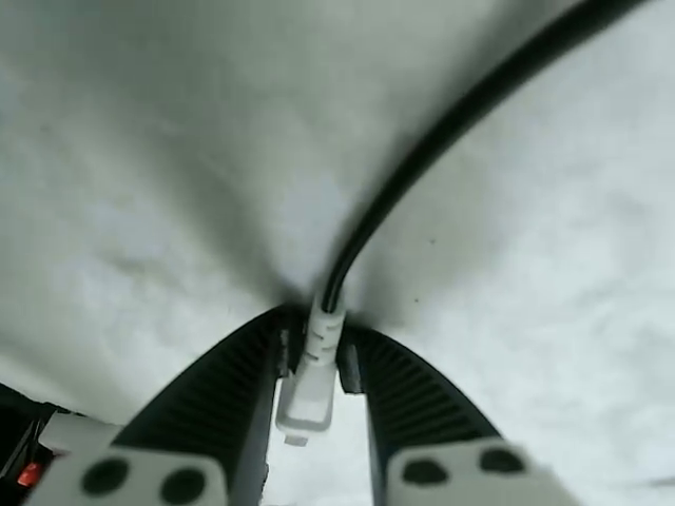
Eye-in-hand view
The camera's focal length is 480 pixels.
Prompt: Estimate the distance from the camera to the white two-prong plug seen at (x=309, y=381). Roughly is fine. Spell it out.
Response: thirteen centimetres

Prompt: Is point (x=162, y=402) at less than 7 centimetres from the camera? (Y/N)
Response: N

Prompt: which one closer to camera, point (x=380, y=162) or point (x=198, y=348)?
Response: point (x=380, y=162)

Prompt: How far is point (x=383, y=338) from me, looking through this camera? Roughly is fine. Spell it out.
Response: twelve centimetres

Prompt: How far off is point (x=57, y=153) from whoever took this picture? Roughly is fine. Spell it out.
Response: eleven centimetres

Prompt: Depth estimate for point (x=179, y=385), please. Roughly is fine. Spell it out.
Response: ten centimetres

